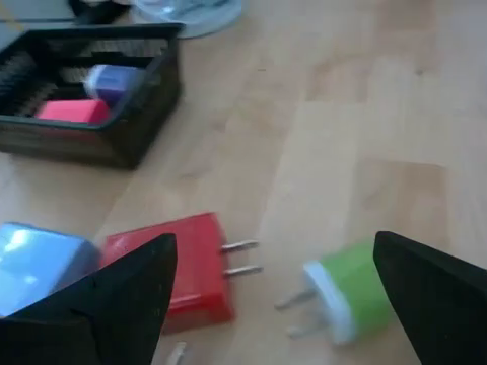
**Suppose a sheet of paper hides the photo's right half. Would most of the green plug block near (353, 294) be hidden?**
yes

**If the two objects switched spots, which would shift left in the camera's view, the red plug block near (201, 266) or the green plug block near (353, 294)?**
the green plug block

